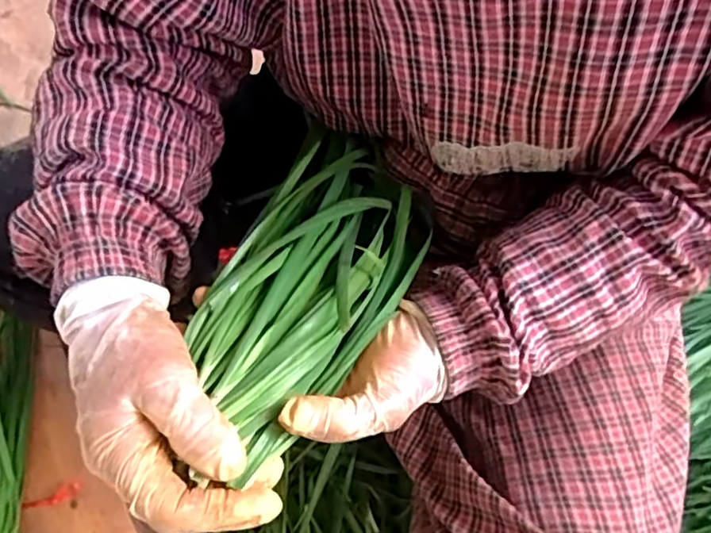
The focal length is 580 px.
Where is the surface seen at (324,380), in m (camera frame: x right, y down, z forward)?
(-0.018, 0.066, 0.337)

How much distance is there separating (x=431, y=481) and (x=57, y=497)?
35.8 centimetres

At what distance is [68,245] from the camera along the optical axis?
0.310 m

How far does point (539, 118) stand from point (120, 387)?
0.252m

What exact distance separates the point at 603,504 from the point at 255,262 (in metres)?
0.259

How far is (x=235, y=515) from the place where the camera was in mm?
278

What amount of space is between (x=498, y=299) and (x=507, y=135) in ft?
0.321

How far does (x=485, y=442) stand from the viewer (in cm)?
42.4

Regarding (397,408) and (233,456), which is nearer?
(233,456)

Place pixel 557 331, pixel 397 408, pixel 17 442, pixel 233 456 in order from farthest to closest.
1. pixel 17 442
2. pixel 557 331
3. pixel 397 408
4. pixel 233 456

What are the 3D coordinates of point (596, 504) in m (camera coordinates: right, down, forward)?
(0.149, 0.147, 0.359)

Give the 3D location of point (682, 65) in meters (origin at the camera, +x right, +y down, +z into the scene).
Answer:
(0.145, -0.090, 0.259)

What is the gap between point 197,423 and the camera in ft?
0.890

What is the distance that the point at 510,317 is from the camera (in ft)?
1.147

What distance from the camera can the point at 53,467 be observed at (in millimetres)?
561

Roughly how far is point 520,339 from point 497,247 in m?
0.066

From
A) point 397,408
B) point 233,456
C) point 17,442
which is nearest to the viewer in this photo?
point 233,456

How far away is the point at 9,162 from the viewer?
0.439m

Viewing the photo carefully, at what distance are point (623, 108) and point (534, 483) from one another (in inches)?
9.39

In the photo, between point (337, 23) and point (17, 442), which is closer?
point (337, 23)

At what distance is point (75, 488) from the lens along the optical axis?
549 mm

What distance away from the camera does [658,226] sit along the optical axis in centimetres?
34.0
